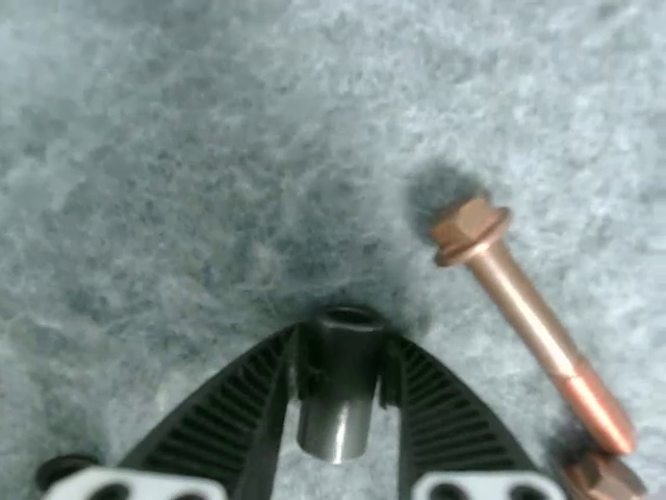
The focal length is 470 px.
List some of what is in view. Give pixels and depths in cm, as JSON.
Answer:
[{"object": "copper-coloured hex-head bolt", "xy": [520, 314], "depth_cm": 9.5}, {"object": "dark cylindrical metal sleeve", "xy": [338, 400], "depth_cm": 10.4}]

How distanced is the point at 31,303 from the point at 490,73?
0.113m

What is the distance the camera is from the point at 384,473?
0.369ft

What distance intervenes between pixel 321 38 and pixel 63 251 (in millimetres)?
73

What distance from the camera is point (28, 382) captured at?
112mm

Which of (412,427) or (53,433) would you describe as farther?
(53,433)

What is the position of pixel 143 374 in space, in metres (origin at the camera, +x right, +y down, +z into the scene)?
(-0.047, 0.029, 0.110)

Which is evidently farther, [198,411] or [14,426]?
[14,426]

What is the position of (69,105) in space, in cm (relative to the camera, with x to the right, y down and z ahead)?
(-5.8, -3.1, 10.0)

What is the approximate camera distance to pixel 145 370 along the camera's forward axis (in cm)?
11.0

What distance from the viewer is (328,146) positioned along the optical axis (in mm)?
99

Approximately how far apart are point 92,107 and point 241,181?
0.035 m

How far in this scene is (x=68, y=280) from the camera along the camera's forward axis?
0.107m

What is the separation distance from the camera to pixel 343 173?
0.100 metres

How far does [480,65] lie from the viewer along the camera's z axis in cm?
9.4

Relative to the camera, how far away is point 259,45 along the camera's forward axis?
0.314 ft

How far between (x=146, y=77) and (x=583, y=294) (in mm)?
103
